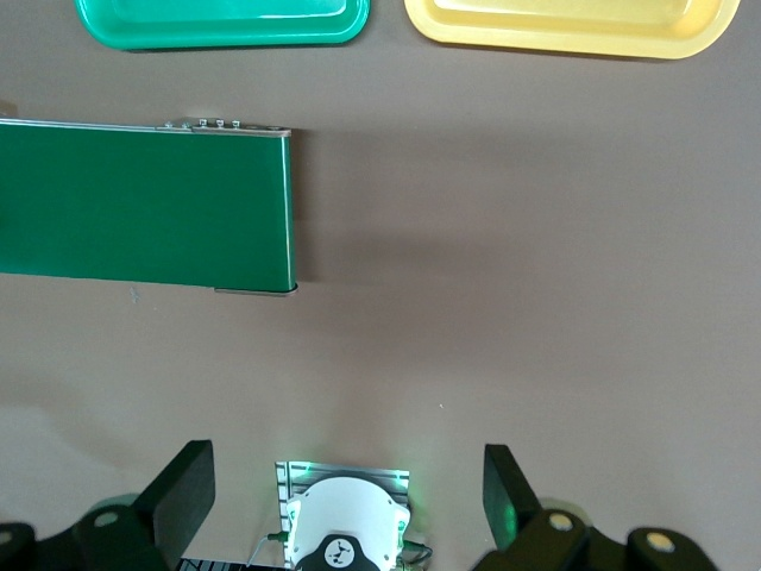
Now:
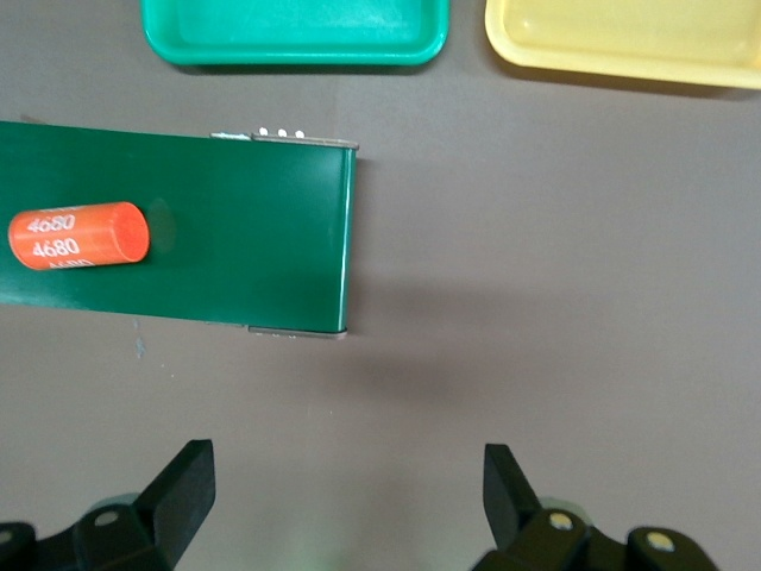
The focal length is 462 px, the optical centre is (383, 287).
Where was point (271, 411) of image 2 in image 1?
[249, 342]
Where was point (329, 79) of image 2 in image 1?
[264, 53]
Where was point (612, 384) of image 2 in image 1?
[535, 318]
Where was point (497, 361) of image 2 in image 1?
[435, 300]
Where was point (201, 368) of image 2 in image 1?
[187, 310]
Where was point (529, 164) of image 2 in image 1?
[458, 130]
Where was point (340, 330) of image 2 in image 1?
[291, 288]
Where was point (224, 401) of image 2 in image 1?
[209, 335]
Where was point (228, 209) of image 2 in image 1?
[182, 193]
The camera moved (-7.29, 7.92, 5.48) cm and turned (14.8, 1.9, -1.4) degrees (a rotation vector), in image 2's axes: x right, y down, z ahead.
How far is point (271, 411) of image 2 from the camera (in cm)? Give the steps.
In image 1: (249, 342)
Lens distortion: small
Without the rotation = (249, 342) rotated by (-14.8, -1.9, 1.4) degrees = (220, 467)
Shift in y = 467 - 411 = 56 px
Pixels from centre = 467 - 287 = 180 px
Depth = (focal length * move down - pixels from centre * move ahead) / shift = (462 * 7.92 - 180 * 5.48) / 56 = (3659.04 - 986.4) / 56 = 2672.64 / 56 = 47.7 cm
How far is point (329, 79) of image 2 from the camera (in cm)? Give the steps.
In image 1: (264, 53)
Lens distortion: small
Without the rotation = (264, 53) rotated by (-14.8, -1.9, 1.4) degrees = (263, 184)
Shift in y = 184 - 79 = 105 px
Pixels from centre = 184 - 287 = -103 px
Depth = (focal length * move down - pixels from centre * move ahead) / shift = (462 * 7.92 - (-103) * 5.48) / 105 = (3659.04 - (-564.44)) / 105 = 4223.48 / 105 = 40.2 cm
